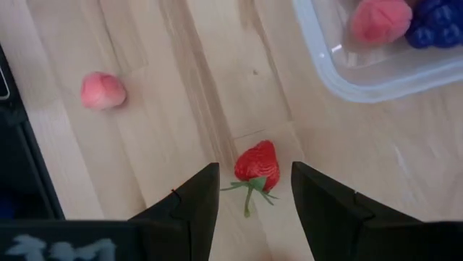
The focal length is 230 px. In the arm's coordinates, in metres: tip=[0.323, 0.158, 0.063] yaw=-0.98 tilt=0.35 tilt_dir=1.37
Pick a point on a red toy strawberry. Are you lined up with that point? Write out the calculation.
Red toy strawberry: pixel (257, 166)
Going straight down, the gripper lands at: (266, 150)
Offset right in the picture ≈ -0.005 m
Offset up in the picture ≈ -0.009 m
Picture right, in the arm's axes = (cos(yaw), sin(yaw)) = (cos(-0.98), sin(-0.98)) = (0.557, -0.830)
Picture up, in the arm's axes = (-sin(yaw), cos(yaw)) = (0.830, 0.557)
Move = offset right × picture right + offset up × picture up = -0.005 × (0.557, -0.830) + (-0.009) × (0.830, 0.557) = (-0.010, -0.001) m
Goal = tip + move = (0.323, 0.158) + (-0.010, -0.001) = (0.313, 0.157) m
Distance to move = √((-0.010)² + (-0.001)²) = 0.010 m
Lined up (within 0.02 m)? 0.010 < 0.02, so yes
